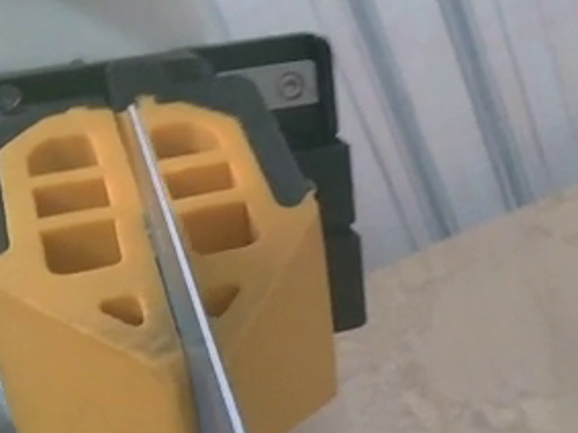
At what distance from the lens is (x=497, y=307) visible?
582 mm

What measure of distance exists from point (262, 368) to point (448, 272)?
1.838 feet

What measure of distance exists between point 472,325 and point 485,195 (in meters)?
0.205

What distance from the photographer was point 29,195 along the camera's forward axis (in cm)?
12.3

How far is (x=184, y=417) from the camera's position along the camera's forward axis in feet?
0.330

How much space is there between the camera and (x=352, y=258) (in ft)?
0.617

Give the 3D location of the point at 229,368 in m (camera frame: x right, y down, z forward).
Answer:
(-0.007, 0.019, 0.099)

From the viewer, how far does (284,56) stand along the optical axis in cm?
17.9

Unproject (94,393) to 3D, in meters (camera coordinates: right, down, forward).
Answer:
(-0.026, 0.023, 0.106)

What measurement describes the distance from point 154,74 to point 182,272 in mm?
63

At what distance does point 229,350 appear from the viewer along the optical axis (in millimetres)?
100

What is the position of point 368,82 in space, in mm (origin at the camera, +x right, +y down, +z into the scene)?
(68, -112, 701)

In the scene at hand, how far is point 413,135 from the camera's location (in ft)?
2.373

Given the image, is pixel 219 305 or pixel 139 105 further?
pixel 139 105

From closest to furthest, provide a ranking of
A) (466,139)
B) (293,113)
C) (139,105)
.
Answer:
(139,105), (293,113), (466,139)

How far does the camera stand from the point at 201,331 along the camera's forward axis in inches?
3.64

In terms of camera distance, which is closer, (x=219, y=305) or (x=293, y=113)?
(x=219, y=305)

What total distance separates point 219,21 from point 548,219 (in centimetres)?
31.0

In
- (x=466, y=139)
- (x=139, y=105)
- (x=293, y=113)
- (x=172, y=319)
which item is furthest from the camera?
(x=466, y=139)

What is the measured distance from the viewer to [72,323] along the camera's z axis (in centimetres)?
10.3

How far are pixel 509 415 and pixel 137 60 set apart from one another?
397 mm

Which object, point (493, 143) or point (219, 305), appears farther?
point (493, 143)
